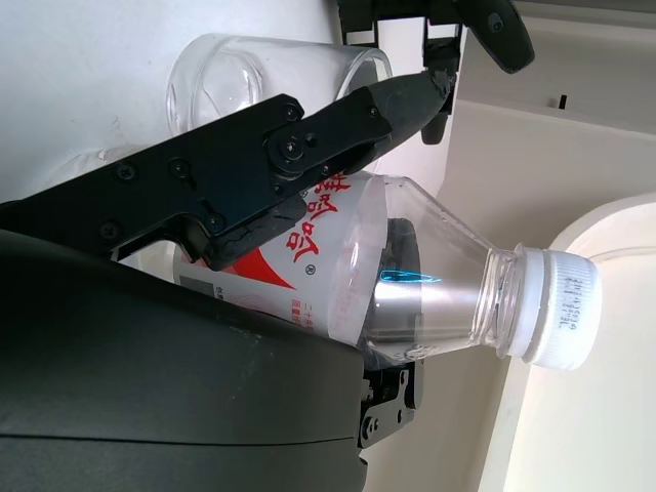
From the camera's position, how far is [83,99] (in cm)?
13.8

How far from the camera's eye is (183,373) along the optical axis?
0.196ft

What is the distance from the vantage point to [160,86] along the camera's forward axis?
0.165 meters

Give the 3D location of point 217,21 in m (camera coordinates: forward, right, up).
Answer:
(0.179, -0.053, 0.101)

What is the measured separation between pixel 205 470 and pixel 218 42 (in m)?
0.170

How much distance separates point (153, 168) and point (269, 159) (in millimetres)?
22

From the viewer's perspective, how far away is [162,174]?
7.3 centimetres

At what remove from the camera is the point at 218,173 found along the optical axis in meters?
0.078

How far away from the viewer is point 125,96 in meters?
0.151

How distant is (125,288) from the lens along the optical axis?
2.17 inches

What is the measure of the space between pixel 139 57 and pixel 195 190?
10.7 cm

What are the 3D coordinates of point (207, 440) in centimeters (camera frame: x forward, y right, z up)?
(6.3, -2.0, -3.0)

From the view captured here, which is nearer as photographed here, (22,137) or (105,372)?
(105,372)

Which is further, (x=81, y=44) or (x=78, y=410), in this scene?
(x=81, y=44)

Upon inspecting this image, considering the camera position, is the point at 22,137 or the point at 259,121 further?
the point at 22,137

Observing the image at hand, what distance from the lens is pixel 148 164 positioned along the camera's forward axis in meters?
0.072

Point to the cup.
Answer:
[268, 73]

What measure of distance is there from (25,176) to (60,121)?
22 mm
